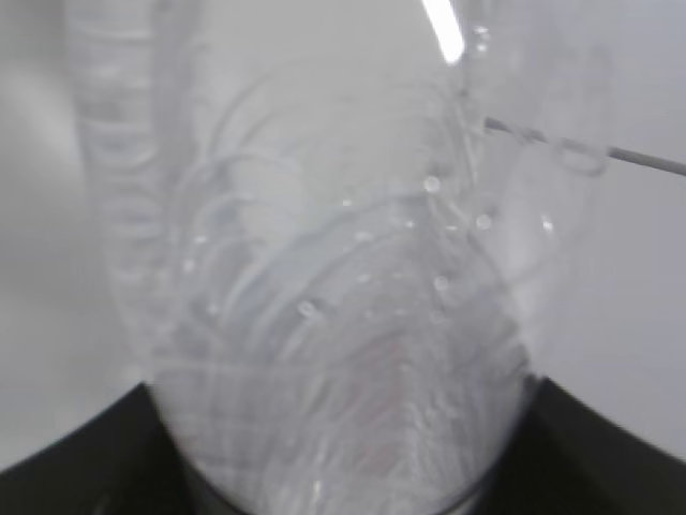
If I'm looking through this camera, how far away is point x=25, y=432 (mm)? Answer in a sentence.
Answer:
Looking through the camera, point x=25, y=432 is about 208 mm away.
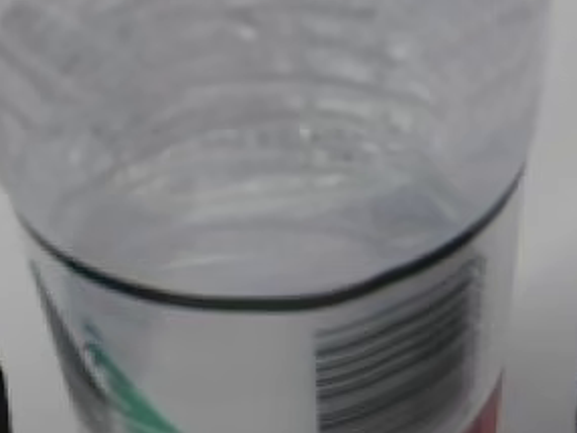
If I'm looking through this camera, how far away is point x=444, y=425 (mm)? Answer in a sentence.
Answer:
Looking through the camera, point x=444, y=425 is about 118 mm away.
